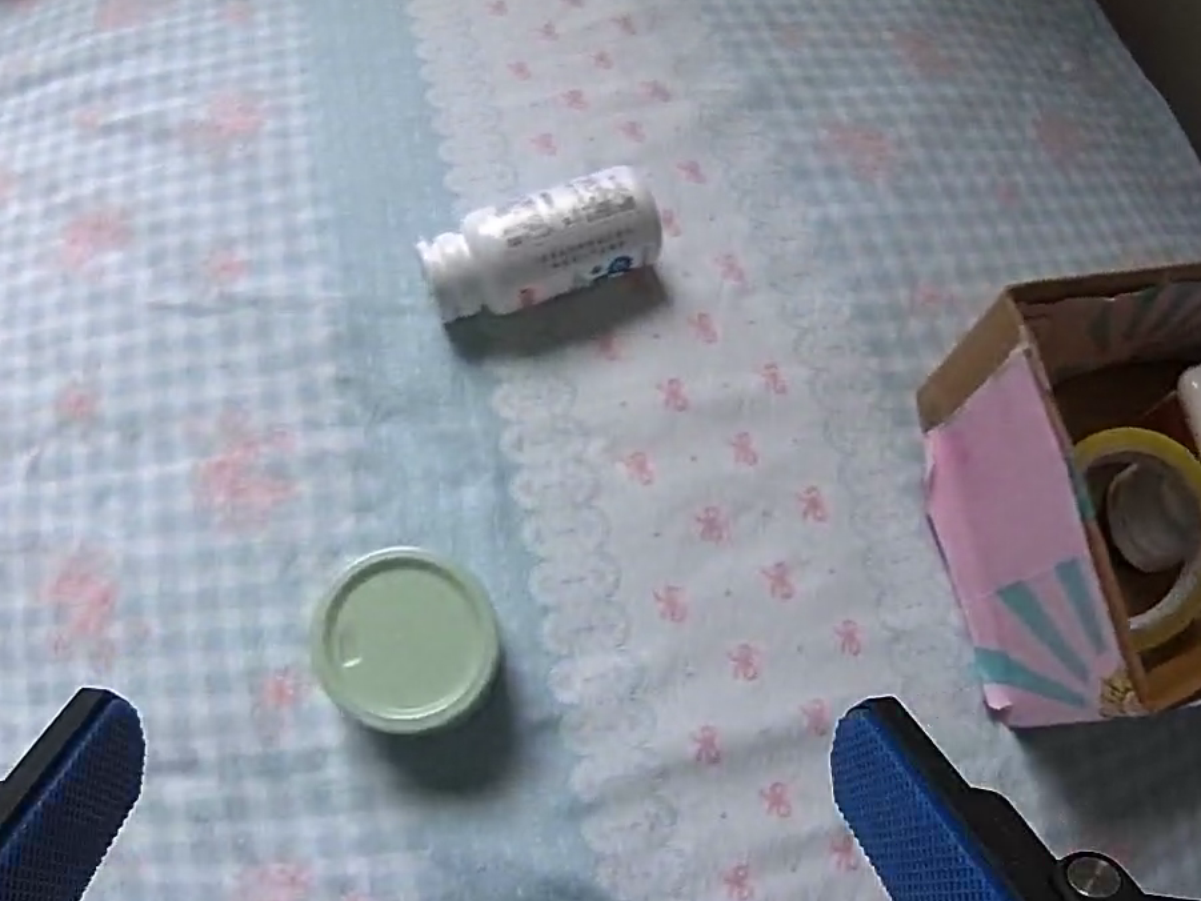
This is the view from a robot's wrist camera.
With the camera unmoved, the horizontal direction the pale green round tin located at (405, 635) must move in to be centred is right.
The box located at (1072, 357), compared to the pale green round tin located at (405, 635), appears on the right side in the image.
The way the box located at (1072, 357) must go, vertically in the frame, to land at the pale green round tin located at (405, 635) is down.
